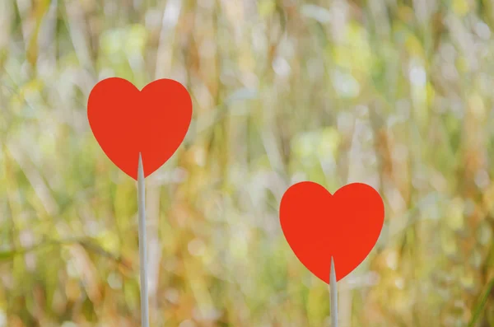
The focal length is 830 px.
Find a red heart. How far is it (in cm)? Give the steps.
Pixel: (139, 121)
Endpoints: (88, 119), (189, 123)
Size in pixels = √((189 - 88)² + (123 - 119)²) = 101 px
Physical size ≈ 3.3 cm
Distance = focal length · physical size / size in pixels = 830 · 3.3 / 101 = 27.1 cm
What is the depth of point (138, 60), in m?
0.35
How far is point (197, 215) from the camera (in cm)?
35.6
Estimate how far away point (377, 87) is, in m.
0.35
